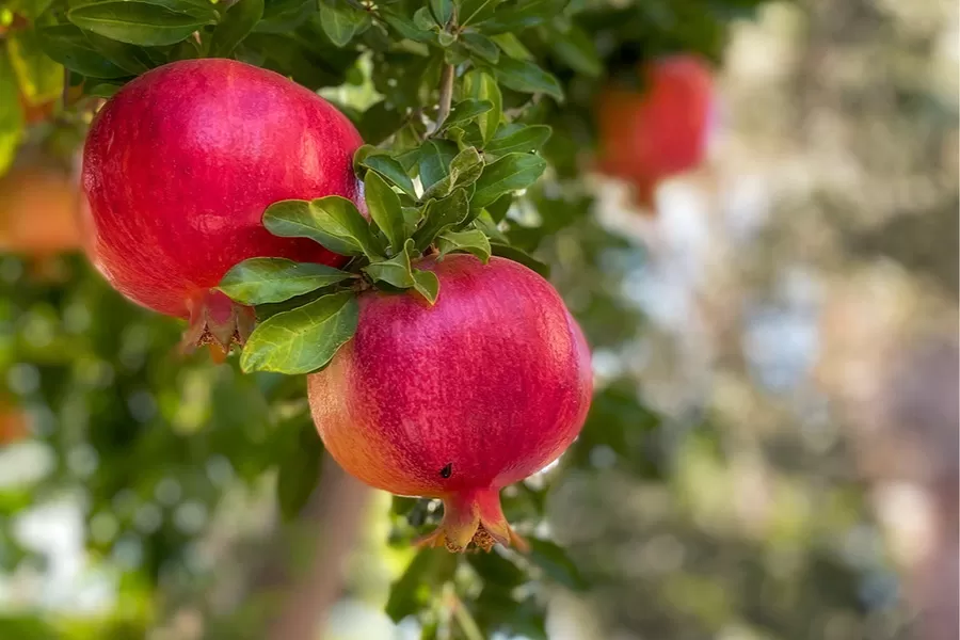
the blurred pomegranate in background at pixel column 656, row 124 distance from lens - 95 cm
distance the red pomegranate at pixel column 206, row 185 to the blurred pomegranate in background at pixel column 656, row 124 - 52 cm
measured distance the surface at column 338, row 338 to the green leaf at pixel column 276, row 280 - 3 cm
